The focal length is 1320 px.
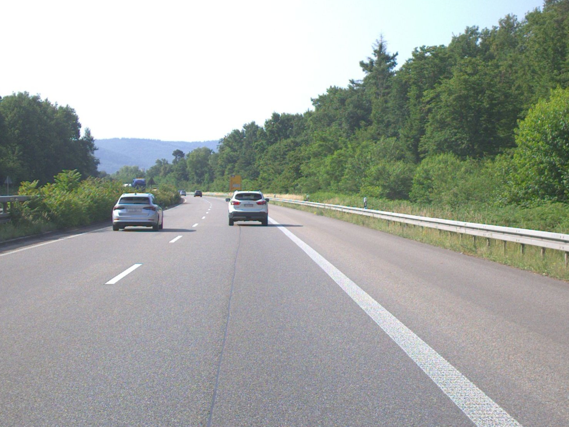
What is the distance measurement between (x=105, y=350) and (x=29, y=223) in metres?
29.7

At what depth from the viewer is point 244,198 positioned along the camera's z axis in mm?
58343

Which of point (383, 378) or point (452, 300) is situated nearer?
point (383, 378)

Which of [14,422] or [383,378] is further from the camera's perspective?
[383,378]

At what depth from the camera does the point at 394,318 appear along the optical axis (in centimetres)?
1615

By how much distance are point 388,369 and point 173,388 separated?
2170 mm

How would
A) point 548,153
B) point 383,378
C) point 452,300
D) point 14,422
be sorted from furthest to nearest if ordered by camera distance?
1. point 548,153
2. point 452,300
3. point 383,378
4. point 14,422

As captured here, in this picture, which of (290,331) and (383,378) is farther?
(290,331)

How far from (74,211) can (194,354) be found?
36867mm

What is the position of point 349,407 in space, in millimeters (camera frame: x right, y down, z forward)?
(462, 1378, 9422)

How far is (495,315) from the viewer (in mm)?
16659

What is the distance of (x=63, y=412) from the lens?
29.9 ft

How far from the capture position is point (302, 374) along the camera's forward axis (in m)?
11.0

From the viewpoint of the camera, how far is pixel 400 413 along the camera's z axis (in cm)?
914

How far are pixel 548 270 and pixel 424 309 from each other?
8564mm

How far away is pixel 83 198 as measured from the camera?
50.9 m

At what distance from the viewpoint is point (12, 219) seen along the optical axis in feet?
132

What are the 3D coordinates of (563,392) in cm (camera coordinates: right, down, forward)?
(218, 139, 1033)

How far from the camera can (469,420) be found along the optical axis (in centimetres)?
898

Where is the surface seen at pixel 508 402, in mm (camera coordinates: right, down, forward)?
(1646, 1384, 9708)

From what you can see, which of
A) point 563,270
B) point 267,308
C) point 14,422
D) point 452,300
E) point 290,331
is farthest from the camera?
point 563,270

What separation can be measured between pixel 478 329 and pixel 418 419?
600 centimetres

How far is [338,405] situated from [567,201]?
97.1 ft
